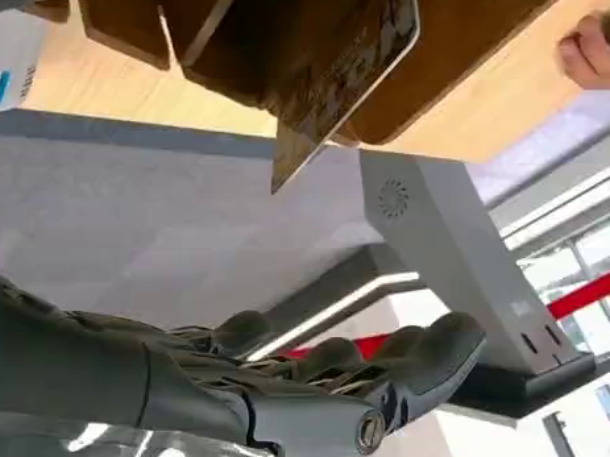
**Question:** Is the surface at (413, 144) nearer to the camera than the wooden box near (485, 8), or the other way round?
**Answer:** wooden box near (485, 8)

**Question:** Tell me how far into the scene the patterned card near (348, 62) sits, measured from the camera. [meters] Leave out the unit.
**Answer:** 0.132

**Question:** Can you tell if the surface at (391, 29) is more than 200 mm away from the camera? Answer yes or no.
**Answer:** no

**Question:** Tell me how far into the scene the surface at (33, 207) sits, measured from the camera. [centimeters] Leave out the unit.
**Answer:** 208.6

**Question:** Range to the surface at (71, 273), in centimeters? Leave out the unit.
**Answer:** 272.5

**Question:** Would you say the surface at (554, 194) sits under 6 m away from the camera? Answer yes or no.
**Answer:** yes

